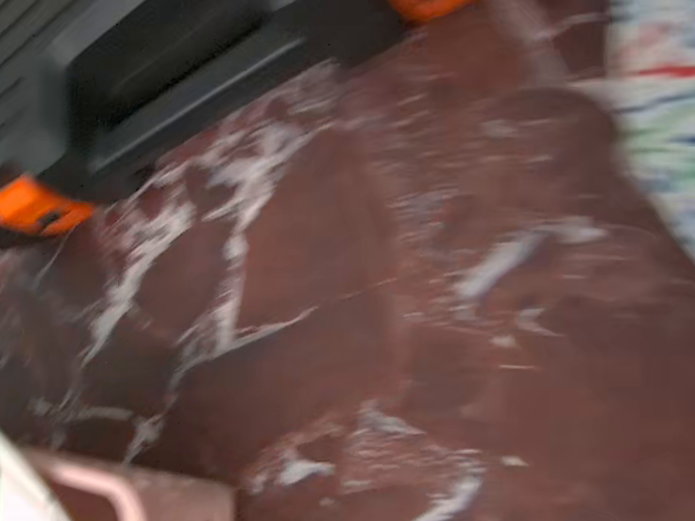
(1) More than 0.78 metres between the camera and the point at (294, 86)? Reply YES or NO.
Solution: NO.
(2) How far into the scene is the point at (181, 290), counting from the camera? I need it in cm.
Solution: 33.1
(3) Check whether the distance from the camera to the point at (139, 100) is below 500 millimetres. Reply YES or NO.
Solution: YES.
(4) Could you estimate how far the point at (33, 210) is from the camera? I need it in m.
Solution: 0.321
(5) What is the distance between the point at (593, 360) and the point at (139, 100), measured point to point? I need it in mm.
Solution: 226
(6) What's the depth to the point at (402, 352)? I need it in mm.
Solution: 281
